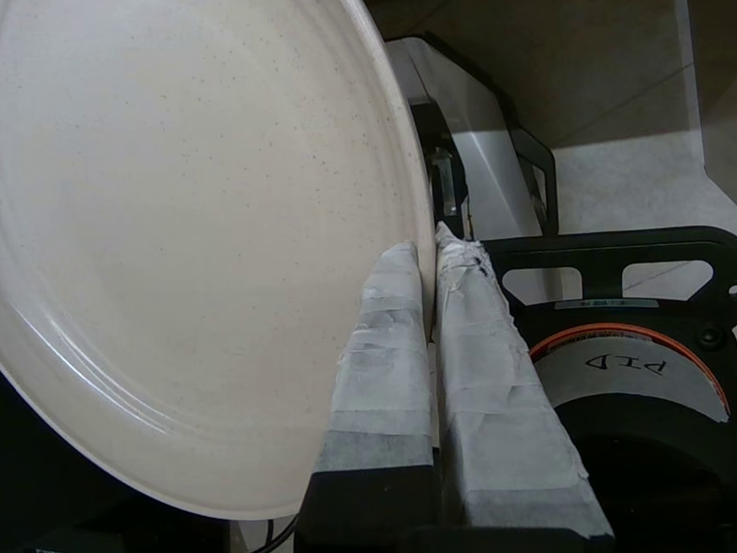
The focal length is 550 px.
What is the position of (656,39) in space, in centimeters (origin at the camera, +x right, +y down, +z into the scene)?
(49.8, -41.0, 91.7)

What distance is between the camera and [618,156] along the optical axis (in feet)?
3.296

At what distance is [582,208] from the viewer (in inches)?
41.86

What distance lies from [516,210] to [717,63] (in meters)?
0.340

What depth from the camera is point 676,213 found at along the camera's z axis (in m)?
1.002

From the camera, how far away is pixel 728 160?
77.1 centimetres

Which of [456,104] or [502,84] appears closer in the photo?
[456,104]

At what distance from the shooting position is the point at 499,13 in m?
0.991

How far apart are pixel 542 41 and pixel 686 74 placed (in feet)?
0.836

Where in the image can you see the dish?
(136, 230)

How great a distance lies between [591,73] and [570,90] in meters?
0.046

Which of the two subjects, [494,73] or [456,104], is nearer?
[456,104]

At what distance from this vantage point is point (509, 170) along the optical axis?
2.815 ft

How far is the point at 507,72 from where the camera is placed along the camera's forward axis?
40.26 inches

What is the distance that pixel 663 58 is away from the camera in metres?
0.922

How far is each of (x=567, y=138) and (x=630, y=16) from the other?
22.6cm

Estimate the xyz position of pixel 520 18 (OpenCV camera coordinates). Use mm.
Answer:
(279, -471, 982)
